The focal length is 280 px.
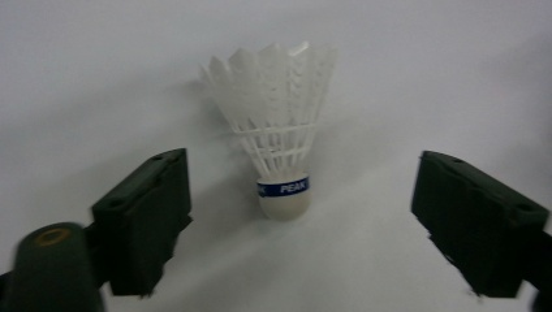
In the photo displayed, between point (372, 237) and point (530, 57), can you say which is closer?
point (372, 237)

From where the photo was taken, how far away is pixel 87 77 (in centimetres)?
14.2

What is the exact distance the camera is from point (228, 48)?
6.24 inches

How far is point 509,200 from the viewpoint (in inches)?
2.52

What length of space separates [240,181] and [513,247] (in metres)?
0.11

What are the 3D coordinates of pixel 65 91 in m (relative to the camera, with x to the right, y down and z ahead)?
(-0.105, -0.032, 0.139)

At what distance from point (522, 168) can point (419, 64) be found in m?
0.10

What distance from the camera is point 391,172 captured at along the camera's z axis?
6.60 inches

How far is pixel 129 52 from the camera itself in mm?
148

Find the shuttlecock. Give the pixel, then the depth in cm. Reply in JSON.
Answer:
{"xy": [280, 130], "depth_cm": 12.2}

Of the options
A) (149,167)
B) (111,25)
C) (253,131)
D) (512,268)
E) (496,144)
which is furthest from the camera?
(496,144)

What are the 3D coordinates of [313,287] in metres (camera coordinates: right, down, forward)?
(0.020, 0.070, 0.150)

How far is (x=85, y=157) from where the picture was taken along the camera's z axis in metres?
0.14

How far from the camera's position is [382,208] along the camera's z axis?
16.3cm

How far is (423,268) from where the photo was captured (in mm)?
164

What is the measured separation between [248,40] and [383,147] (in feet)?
0.33

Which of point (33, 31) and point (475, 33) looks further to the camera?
point (475, 33)

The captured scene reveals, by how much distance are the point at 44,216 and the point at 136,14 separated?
0.11m
